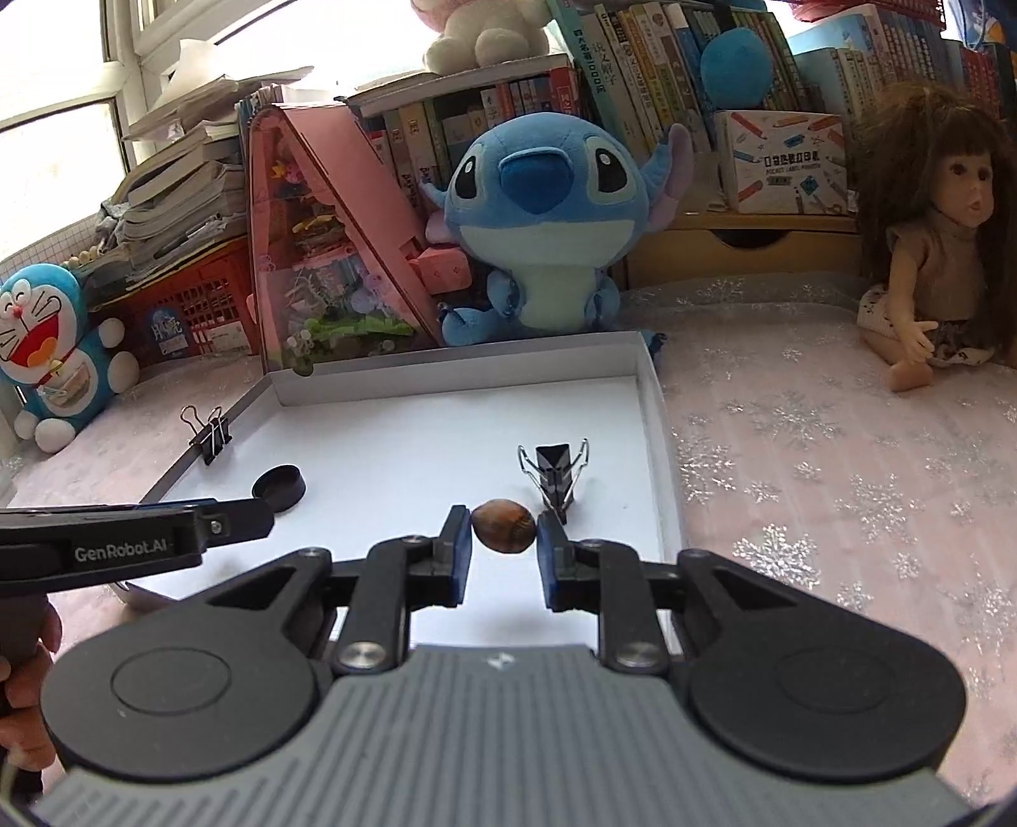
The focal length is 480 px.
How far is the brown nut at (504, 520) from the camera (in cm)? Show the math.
Real size ~ 1.7 cm
Edges: (504, 499), (504, 553)
Apparent size = 553 - 499 = 54 px
Distance from the camera = focal length * real size / apparent size = 480 * 1.7 / 54 = 15.1 cm
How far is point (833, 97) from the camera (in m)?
0.29
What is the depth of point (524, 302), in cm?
32.4
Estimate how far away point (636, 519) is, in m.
0.21
